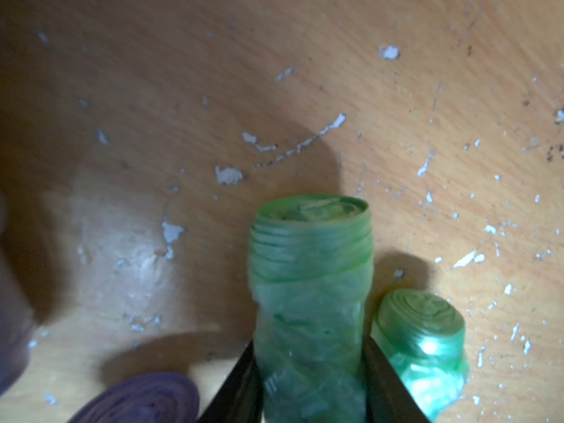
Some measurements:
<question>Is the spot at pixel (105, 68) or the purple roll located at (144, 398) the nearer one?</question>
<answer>Going with the spot at pixel (105, 68).</answer>
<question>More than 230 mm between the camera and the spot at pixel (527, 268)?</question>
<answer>No</answer>
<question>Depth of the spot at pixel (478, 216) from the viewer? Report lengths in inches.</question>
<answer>Roughly 4 in from the viewpoint.</answer>
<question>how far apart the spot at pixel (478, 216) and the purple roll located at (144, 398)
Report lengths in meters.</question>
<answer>About 0.16 m apart.</answer>
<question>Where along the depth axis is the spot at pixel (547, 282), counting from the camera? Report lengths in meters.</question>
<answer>The depth is 0.14 m.</answer>
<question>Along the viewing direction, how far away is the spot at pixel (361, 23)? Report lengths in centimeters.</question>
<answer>Roughly 8 cm.</answer>
